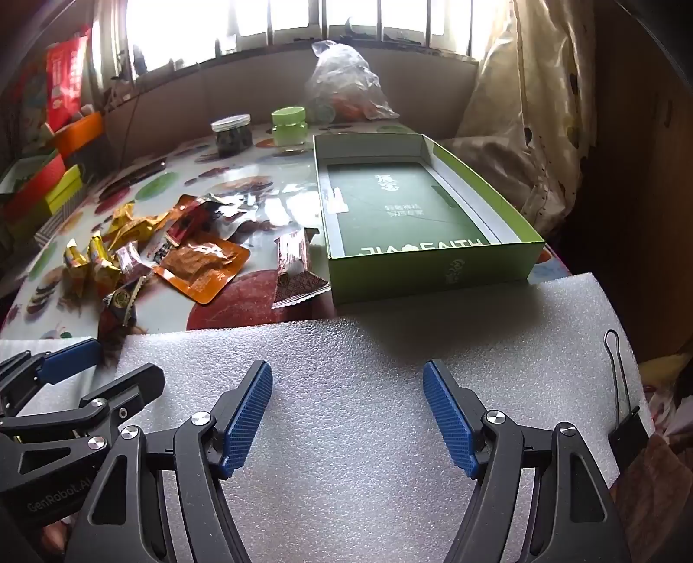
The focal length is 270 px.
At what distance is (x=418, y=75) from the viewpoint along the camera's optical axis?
1.694 feet

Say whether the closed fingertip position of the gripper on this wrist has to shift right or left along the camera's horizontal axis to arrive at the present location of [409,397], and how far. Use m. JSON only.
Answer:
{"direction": "right", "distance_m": 0.028}

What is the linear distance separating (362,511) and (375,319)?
3.83 inches

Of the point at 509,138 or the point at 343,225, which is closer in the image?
the point at 343,225

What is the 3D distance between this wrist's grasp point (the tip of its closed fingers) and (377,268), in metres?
0.054

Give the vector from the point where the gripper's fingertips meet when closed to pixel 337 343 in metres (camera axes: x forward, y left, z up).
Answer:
(0.005, 0.005, 0.012)

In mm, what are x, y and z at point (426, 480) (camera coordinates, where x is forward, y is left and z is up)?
(86, -33, -76)

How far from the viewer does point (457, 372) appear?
120 millimetres

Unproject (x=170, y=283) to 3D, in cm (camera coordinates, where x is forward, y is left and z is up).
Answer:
(17.3, 13.4, 0.8)

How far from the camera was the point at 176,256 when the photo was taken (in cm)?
18.3

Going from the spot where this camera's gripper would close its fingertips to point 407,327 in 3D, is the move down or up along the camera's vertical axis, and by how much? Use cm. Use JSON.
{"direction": "up", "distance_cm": 1.9}

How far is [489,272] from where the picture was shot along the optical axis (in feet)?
0.495

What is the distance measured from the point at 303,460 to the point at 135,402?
8.0 cm

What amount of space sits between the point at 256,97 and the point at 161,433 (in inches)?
28.62

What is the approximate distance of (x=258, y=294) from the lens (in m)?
0.165

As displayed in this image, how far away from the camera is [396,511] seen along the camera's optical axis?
7.8 cm

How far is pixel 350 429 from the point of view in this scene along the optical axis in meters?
0.104

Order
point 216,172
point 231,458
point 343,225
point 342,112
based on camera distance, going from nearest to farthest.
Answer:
point 231,458 → point 343,225 → point 216,172 → point 342,112

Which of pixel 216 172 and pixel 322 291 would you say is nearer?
pixel 322 291

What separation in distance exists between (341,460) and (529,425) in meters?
0.091

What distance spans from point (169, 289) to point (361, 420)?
0.536 ft

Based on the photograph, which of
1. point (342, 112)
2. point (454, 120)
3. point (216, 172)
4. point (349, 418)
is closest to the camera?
point (349, 418)

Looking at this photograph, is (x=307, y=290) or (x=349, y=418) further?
(x=307, y=290)

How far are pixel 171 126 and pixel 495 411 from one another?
831 mm

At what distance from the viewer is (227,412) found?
0.075m

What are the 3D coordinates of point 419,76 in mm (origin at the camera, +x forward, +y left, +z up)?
(518, -198, 589)

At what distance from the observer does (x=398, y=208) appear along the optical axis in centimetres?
22.5
